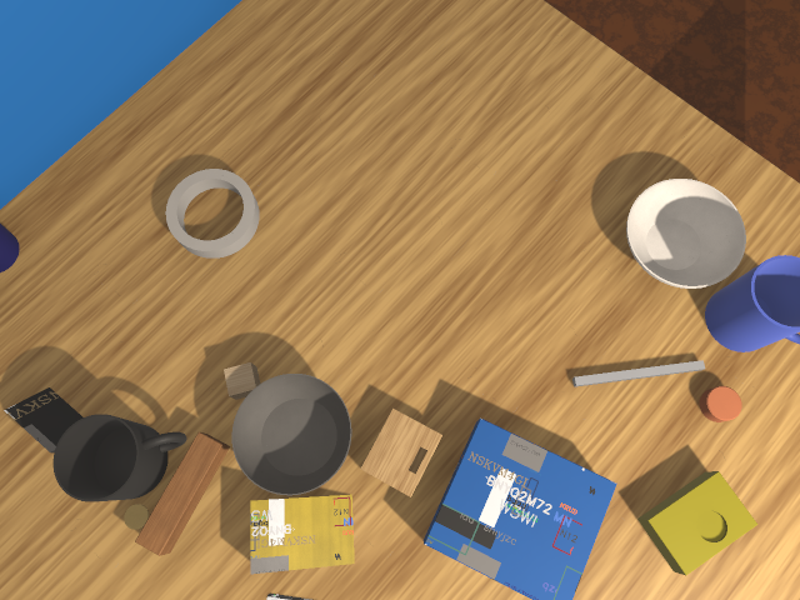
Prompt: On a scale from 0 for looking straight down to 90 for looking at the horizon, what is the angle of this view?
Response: 16 deg

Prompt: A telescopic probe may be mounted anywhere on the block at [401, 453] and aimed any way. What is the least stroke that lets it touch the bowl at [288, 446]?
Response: 19mm

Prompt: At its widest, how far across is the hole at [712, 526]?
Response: 29mm

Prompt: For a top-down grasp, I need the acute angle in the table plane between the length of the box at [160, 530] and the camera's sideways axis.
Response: 63 deg

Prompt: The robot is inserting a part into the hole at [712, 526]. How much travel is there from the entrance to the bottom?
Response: 5mm

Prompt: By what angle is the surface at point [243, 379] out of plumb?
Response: 90 deg

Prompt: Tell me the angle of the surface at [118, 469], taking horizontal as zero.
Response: 0 deg

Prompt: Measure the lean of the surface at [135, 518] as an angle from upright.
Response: 90 deg

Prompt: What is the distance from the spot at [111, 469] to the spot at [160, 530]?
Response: 94mm

